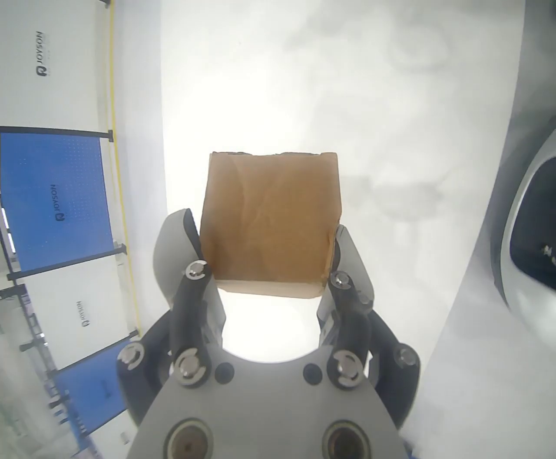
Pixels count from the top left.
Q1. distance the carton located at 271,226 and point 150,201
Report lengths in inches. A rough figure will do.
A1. 99 inches

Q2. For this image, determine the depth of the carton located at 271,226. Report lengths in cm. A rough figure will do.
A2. 12 centimeters

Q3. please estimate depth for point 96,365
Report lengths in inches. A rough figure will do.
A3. 120 inches

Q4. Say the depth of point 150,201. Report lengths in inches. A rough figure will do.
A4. 88 inches

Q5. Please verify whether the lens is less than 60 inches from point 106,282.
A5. no

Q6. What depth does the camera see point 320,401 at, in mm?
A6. 52 millimeters

